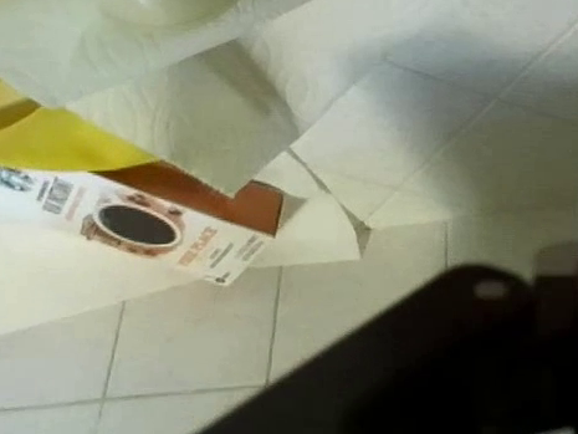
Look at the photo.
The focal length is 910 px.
Operator: For this image, determine the depth of the pack seen at <143, 223>.
Options: 54cm | 83cm | 126cm | 36cm
Robot: 54cm
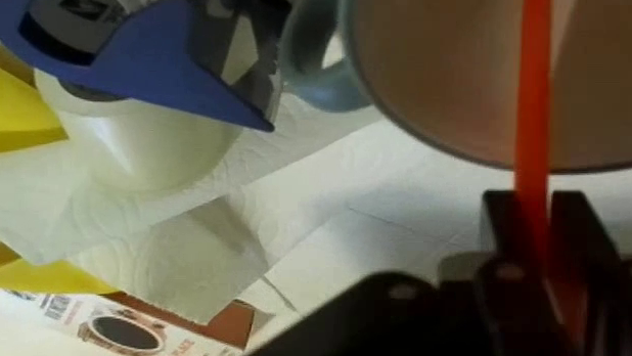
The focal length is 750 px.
Operator: For this image, determine the depth of the orange spoon seen at <538, 27>.
Options: 16cm | 8cm | 11cm | 23cm
Robot: 16cm
